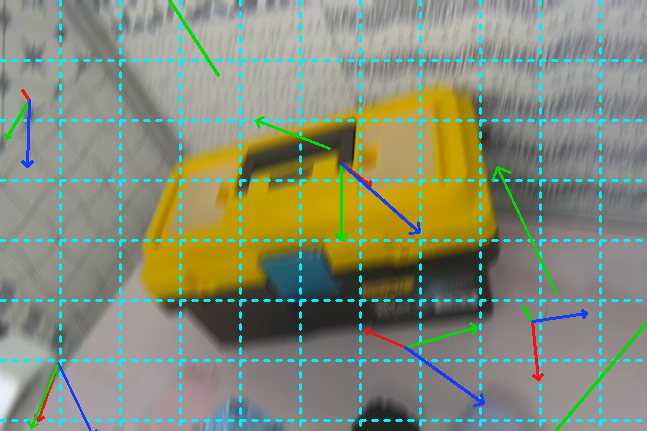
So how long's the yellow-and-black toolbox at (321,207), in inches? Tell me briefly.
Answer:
Roughly 13.5 inches at its longest.
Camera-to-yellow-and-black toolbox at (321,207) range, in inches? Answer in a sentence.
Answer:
The depth is 18.3 inches.
